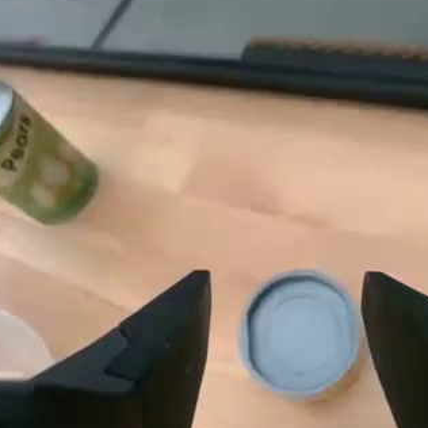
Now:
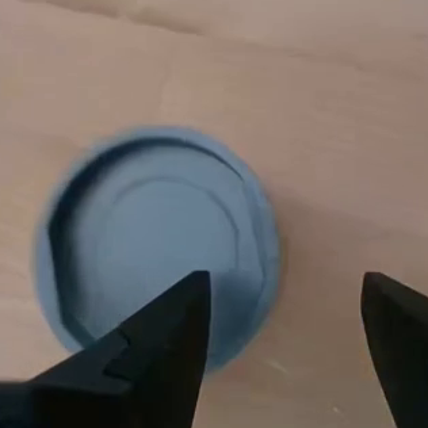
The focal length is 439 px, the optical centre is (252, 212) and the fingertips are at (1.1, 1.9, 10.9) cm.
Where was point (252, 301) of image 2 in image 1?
[344, 362]
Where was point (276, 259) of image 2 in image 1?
[359, 341]
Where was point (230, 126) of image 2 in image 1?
[341, 272]
